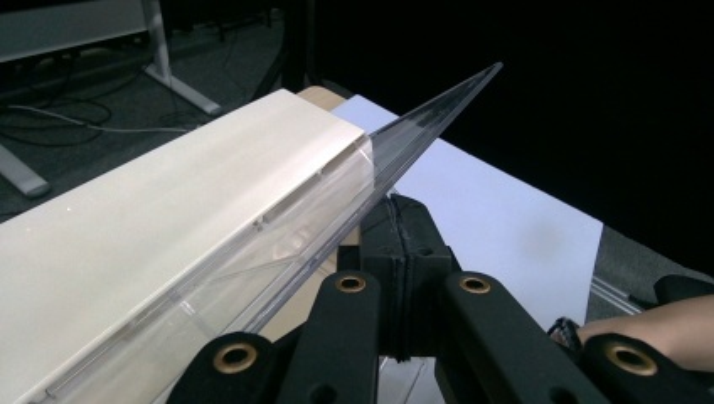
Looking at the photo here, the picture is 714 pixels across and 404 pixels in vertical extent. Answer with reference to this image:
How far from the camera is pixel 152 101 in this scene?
177.5 centimetres

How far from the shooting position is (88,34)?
156.4cm

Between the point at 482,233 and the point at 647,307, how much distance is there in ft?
4.385

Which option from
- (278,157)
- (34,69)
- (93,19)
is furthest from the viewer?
(34,69)

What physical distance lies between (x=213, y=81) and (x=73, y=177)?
2.943ft

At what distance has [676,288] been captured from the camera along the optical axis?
504 mm

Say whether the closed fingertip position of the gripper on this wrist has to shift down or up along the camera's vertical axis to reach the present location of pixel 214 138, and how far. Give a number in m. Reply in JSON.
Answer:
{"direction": "up", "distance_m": 0.038}

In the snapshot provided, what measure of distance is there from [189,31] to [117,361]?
270.3 centimetres

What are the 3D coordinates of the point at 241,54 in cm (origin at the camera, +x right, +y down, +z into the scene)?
(-71.2, -92.0, 227.5)

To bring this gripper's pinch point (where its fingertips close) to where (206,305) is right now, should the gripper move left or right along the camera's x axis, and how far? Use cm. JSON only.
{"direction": "left", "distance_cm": 6.3}

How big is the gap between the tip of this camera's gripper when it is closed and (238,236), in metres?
0.070

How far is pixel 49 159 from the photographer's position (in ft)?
4.638

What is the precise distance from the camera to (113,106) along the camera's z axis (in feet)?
5.571

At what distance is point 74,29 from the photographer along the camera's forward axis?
4.984 feet

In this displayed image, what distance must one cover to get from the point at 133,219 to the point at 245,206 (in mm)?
42

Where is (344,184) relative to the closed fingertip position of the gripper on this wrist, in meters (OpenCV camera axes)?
(-0.017, -0.016, 0.082)

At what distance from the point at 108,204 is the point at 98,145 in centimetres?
169.5

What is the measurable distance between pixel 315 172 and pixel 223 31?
8.740ft

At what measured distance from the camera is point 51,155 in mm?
1423

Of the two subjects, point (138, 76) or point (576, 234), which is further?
point (138, 76)

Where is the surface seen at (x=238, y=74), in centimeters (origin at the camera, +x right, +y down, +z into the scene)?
(-67.6, -73.2, 210.1)

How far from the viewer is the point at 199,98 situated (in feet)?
5.940

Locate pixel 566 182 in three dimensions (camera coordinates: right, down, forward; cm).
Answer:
(62.3, -5.5, 106.8)

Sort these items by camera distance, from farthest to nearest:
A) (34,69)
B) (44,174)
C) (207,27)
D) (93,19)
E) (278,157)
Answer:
1. (207,27)
2. (34,69)
3. (93,19)
4. (44,174)
5. (278,157)

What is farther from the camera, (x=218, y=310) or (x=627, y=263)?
(x=627, y=263)

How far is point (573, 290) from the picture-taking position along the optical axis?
50.3 centimetres

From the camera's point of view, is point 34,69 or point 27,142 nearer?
point 27,142
